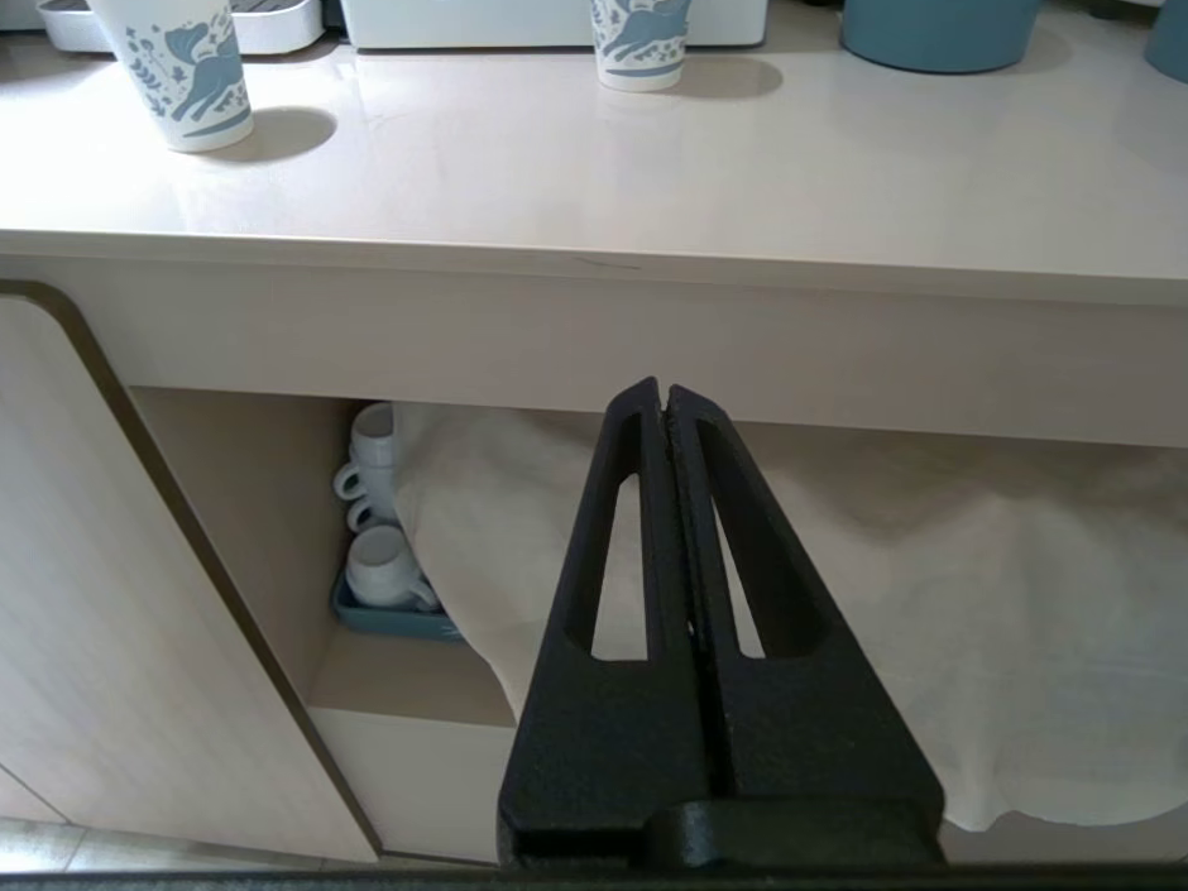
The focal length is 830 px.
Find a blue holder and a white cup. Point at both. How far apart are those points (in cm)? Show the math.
Blue holder: at (930, 27), depth ≈ 49.6 cm
White cup: at (386, 579), depth ≈ 76.4 cm
Offset in the image plane ≈ 54.6 cm
Depth offset = 76.4 - 49.6 = 26.8 cm
Distance = √(offset in the image plane² + depth offset²) = √(54.6² + 26.8²) = 60.8 cm
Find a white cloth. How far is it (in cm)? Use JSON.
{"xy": [1026, 560], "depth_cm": 62.8}
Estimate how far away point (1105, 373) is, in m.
0.386
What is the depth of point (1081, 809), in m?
0.684
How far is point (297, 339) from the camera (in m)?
0.431
